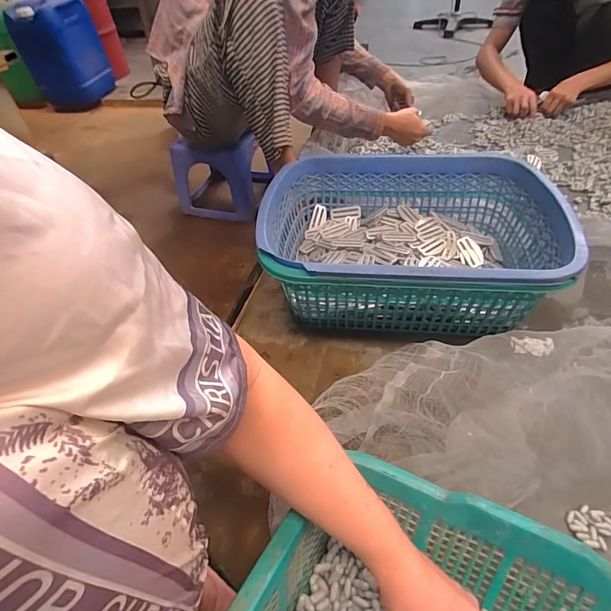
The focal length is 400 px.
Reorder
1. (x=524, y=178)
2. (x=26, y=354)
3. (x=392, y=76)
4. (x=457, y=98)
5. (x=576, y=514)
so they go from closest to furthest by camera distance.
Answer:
(x=26, y=354) → (x=576, y=514) → (x=524, y=178) → (x=392, y=76) → (x=457, y=98)

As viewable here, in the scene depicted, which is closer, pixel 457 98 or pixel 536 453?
pixel 536 453

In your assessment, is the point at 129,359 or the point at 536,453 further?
the point at 536,453

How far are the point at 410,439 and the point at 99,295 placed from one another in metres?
0.461

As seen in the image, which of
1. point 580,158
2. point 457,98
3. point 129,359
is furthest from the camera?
point 457,98

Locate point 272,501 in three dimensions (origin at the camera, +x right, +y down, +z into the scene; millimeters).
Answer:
(-32, 193, 391)

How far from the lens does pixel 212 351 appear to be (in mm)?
243

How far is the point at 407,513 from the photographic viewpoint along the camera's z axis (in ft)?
1.305

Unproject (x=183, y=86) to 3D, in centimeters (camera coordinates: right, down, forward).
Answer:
(-25.9, -46.4, 84.3)

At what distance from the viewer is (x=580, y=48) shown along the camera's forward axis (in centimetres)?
118.6

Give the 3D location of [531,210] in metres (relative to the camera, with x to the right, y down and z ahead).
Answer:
(0.376, -0.158, 0.663)

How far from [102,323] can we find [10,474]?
0.177 ft

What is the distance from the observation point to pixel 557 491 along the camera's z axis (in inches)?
17.82

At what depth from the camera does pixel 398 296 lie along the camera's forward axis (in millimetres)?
568

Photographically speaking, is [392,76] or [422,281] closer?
[422,281]

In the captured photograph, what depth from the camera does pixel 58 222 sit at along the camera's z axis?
0.429ft

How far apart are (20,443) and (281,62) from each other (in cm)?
76.3

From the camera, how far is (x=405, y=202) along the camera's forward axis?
2.543 feet

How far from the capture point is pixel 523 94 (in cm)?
113.1

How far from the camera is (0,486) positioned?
0.120 m

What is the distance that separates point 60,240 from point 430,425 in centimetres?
45.9

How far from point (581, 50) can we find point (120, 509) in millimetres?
1606

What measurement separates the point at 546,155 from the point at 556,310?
53.8 cm
